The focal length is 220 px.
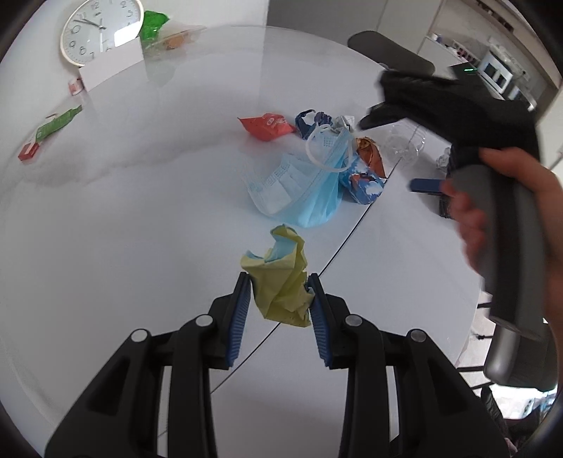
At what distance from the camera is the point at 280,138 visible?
0.28 metres

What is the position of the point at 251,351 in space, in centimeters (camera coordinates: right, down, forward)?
(-2.3, 10.7, 16.8)

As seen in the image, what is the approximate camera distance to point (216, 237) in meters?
0.21

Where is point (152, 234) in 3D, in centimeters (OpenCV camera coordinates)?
(-13.1, 0.5, 20.0)

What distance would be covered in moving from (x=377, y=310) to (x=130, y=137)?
40.1cm

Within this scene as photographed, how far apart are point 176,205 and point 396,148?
0.34 meters

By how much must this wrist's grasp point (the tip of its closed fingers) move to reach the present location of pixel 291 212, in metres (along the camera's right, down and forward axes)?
(0.012, -0.049, 0.052)

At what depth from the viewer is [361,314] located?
19.3cm

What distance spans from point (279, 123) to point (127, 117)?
26.9 cm

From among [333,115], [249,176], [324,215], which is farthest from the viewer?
[333,115]

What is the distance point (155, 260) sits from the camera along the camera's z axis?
0.623 ft

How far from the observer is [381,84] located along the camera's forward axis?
118 mm

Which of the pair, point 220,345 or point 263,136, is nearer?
point 220,345

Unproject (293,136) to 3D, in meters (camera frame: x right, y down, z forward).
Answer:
(0.022, -0.129, 0.281)

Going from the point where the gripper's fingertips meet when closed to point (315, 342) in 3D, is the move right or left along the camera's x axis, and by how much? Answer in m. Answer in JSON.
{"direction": "right", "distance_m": 0.035}

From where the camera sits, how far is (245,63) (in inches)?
14.94

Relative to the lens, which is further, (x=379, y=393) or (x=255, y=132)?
(x=255, y=132)

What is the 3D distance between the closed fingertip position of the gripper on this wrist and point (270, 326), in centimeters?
7.2

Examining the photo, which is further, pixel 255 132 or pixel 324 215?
pixel 255 132

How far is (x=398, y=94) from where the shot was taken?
11.6 centimetres

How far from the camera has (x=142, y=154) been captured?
24.2 cm

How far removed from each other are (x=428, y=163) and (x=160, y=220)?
0.42 metres

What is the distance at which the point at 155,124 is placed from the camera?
0.27 m

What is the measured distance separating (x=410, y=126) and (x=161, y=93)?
0.50m

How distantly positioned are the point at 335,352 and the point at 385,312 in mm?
168

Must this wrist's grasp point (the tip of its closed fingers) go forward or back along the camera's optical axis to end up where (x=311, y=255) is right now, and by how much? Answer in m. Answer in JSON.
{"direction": "forward", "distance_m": 0.083}

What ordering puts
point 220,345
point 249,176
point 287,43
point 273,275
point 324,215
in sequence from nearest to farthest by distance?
point 220,345, point 273,275, point 324,215, point 249,176, point 287,43
